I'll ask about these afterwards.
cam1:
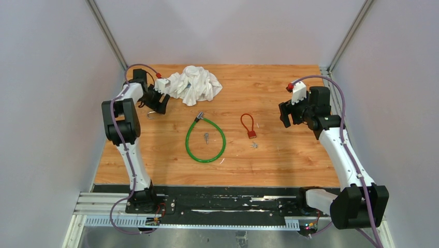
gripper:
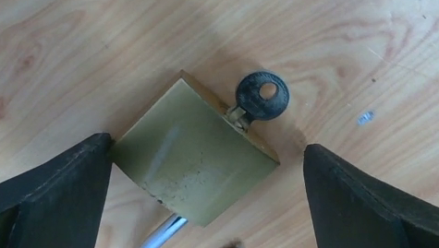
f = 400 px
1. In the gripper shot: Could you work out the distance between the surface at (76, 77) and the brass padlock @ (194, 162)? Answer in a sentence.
As the crow flies, the surface at (76, 77) to the brass padlock @ (194, 162) is 5.2 centimeters.
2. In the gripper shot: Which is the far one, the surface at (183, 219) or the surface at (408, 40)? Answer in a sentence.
Of the surface at (183, 219) and the surface at (408, 40), the camera is farther from the surface at (183, 219).
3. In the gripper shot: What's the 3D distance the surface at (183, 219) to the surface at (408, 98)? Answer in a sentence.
Going straight from the surface at (183, 219) to the surface at (408, 98) covers 9.9 centimeters.
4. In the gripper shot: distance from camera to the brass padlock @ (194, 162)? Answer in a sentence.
In camera coordinates, the brass padlock @ (194, 162) has a depth of 14.1 centimeters.
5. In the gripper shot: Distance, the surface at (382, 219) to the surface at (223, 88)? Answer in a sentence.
A string stretched from the surface at (382, 219) to the surface at (223, 88) would measure 7.6 centimeters.
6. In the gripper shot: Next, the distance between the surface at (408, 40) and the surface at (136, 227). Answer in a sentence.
The 3D distance between the surface at (408, 40) and the surface at (136, 227) comes to 12.8 centimeters.
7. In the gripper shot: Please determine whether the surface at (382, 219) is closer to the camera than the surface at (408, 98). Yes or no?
yes
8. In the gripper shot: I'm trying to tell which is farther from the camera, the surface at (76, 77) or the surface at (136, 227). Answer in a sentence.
Checking the surface at (76, 77) against the surface at (136, 227), the farther from the camera turns out to be the surface at (136, 227).
